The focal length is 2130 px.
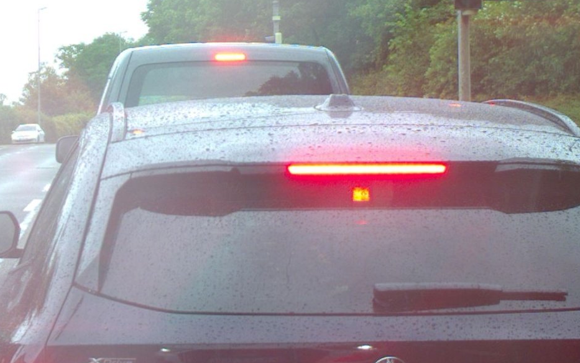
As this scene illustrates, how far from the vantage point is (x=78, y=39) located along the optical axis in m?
11.7

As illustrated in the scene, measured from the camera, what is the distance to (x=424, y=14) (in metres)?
55.9

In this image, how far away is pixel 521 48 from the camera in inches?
2044

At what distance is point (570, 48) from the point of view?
1985 inches

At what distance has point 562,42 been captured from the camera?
165 ft

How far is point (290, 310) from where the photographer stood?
420 centimetres
